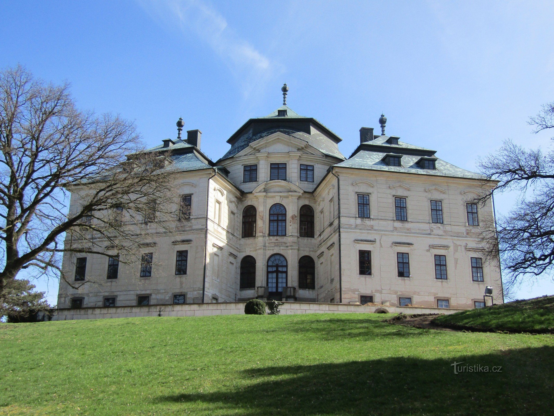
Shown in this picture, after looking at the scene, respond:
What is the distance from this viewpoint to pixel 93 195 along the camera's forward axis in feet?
97.1

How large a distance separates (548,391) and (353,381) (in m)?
4.64

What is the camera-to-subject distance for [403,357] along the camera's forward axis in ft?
59.5

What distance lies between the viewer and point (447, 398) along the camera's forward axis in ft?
46.8

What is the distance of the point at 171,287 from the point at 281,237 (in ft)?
29.8

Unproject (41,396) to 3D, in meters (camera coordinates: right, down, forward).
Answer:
(-6.60, 5.29, 17.47)

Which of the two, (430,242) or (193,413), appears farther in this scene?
(430,242)

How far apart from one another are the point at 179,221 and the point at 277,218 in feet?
26.4

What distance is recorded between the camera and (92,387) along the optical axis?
18031 mm

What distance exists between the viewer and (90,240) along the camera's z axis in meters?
27.9

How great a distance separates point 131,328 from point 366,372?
44.0 feet

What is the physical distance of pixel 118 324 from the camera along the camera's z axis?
2842cm

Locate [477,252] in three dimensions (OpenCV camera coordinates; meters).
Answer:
(13.05, 2.87, 40.59)

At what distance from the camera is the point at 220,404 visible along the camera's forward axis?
15.1 meters

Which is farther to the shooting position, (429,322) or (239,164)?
(239,164)

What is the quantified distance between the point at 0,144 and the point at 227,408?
54.8 feet

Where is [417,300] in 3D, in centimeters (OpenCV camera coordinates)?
(875, 577, 3878)

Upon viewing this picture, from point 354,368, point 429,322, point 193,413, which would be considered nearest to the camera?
point 193,413

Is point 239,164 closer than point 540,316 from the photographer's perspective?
No

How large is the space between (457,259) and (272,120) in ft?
58.3

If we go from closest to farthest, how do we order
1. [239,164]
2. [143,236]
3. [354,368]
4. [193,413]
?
[193,413] < [354,368] < [143,236] < [239,164]

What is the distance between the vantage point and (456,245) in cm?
4062

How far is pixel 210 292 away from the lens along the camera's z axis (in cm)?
3953
